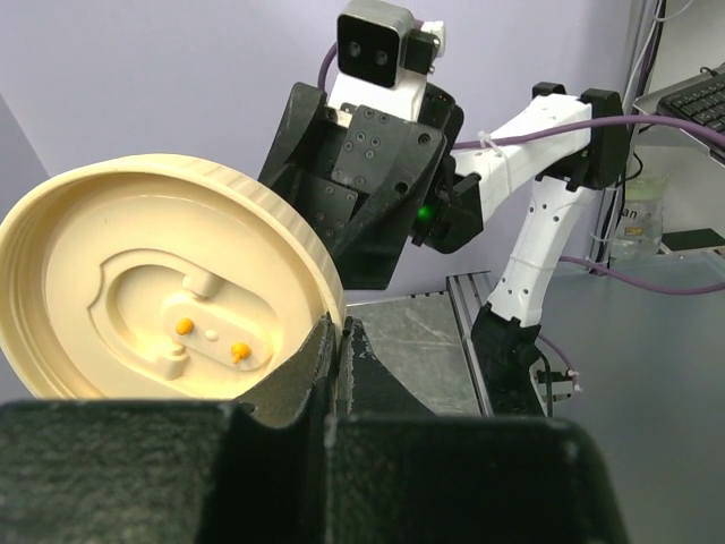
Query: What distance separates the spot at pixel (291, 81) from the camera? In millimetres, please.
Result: 712mm
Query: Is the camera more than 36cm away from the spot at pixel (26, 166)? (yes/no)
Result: yes
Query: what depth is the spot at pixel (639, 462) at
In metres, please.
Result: 0.573m
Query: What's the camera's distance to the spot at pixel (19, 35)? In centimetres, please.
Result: 67.0cm
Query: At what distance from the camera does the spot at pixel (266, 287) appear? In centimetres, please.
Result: 14.2cm
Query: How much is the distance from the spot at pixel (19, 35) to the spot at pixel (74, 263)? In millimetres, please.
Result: 766mm
